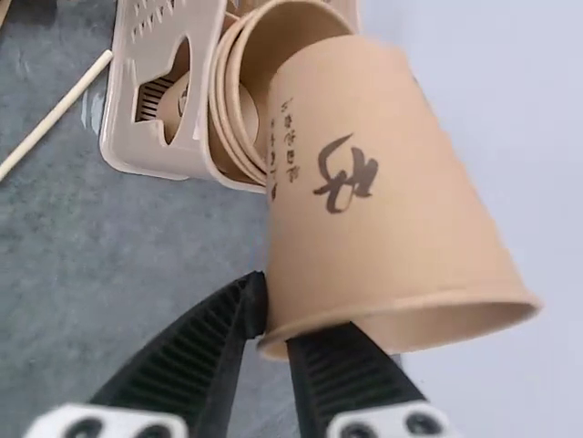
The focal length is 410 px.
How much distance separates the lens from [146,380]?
8.6 centimetres

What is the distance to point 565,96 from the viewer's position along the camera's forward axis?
0.298 metres

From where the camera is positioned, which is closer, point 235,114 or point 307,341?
point 307,341

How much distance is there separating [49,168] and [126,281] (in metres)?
0.094

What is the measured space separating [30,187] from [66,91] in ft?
0.216

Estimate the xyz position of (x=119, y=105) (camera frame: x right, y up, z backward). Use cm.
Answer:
(-11.6, 7.3, -26.5)

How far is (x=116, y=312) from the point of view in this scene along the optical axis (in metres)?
0.304

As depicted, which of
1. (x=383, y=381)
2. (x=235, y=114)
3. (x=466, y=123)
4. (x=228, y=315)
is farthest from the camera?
(x=466, y=123)

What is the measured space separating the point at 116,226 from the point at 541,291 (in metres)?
0.356

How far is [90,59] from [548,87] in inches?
12.77

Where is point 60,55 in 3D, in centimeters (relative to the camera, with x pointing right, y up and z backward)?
(-15.4, 10.5, -26.3)

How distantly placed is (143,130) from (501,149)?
11.10 inches

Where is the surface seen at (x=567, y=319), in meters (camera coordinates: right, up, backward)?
(0.229, -0.086, -0.354)

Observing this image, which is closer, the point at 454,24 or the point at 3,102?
the point at 3,102

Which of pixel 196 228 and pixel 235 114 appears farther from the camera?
pixel 196 228

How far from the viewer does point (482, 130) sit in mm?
353

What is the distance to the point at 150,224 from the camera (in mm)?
313

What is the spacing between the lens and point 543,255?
351 millimetres

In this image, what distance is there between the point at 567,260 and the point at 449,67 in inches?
7.42

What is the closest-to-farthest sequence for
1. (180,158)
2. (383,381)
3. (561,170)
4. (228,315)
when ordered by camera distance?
(383,381)
(228,315)
(180,158)
(561,170)

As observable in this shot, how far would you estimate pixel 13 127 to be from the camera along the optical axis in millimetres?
251

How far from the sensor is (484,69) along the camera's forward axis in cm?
33.4

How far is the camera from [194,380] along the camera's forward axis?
3.45 inches
